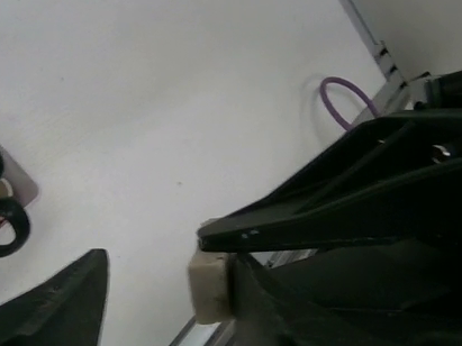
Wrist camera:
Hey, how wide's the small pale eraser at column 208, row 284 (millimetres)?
12 millimetres
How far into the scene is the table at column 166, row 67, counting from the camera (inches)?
15.8 inches
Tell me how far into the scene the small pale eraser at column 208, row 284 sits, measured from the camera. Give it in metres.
0.137 metres
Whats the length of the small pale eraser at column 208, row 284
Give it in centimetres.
2.2 centimetres
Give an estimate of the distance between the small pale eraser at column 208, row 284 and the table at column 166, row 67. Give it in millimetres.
306 millimetres
